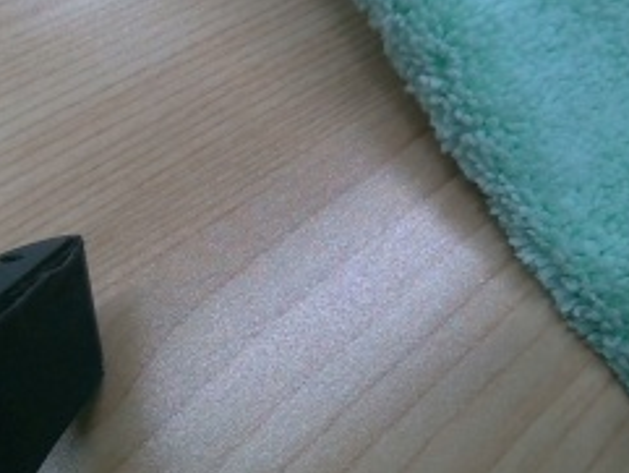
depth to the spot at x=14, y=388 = 66 millimeters
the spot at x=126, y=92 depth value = 121 millimeters
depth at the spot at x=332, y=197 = 110 millimeters
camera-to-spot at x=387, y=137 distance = 116 millimeters
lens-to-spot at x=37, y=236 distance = 107 millimeters
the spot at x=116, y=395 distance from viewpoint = 94 millimeters
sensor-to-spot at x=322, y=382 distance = 94 millimeters
